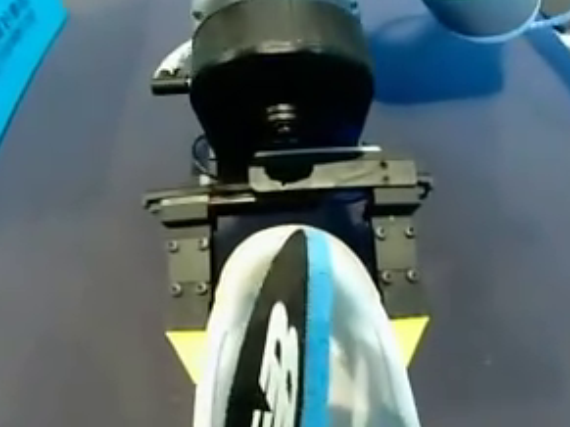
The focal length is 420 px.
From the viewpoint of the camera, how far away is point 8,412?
0.663 ft

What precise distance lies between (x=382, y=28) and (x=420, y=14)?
6.5 centimetres

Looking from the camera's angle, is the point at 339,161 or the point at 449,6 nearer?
the point at 339,161

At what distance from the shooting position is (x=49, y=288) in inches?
9.86

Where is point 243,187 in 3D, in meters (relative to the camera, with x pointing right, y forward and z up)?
(-0.019, 0.191, 0.012)

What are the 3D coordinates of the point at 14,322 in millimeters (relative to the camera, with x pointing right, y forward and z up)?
(-189, 237, -66)

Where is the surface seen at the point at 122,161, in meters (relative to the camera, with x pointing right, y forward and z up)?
(-0.127, 0.309, 0.045)

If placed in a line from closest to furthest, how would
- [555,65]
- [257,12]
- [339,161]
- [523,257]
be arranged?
[257,12], [339,161], [523,257], [555,65]

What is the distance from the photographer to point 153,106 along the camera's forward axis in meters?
0.344

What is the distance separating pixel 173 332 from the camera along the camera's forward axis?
6.68 inches

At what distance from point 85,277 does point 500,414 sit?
27.6 cm

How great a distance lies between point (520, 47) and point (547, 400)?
0.380 m

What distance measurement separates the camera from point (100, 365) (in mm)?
219

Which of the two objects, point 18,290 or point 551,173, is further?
point 551,173

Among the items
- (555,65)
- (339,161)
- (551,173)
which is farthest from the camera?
(555,65)

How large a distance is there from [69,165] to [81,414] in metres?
0.204

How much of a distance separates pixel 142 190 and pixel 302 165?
0.154 m

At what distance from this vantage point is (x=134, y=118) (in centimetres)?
33.8

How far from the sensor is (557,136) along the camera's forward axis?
12.39 inches

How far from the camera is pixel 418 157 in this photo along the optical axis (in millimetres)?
297

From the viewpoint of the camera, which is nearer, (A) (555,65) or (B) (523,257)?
(B) (523,257)

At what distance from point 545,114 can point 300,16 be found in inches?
12.29

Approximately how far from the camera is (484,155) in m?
0.298
